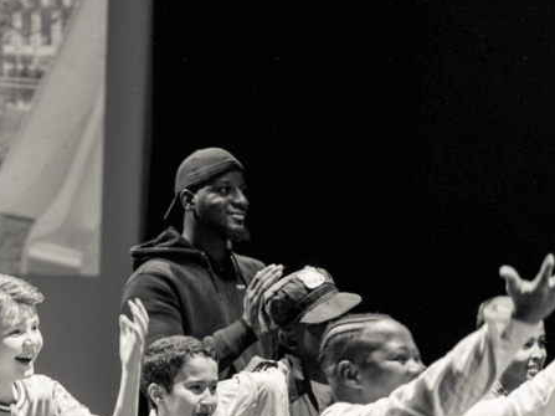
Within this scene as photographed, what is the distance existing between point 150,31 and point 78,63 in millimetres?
486

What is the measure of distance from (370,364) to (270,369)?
911mm

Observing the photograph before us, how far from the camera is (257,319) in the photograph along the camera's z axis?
3.82 m

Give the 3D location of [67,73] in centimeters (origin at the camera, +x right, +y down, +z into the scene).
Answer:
(-93, -59, 685)

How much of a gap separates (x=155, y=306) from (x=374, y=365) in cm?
134

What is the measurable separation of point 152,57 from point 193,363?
3803 millimetres

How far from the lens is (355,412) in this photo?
9.51 feet

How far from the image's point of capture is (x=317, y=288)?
3.70 m

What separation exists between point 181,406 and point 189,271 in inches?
34.0

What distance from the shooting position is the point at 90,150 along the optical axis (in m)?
6.94

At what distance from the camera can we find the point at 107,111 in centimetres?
707

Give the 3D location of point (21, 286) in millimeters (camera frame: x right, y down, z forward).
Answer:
(-586, 178, 3526)

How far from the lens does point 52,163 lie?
6.78 metres

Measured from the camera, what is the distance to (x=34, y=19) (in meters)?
6.69

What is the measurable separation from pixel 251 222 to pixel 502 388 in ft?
10.5

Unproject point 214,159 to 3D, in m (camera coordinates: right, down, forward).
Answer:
(-0.18, -0.14, 4.49)

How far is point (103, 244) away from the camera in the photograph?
22.9 ft

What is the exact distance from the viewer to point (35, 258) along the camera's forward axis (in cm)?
668
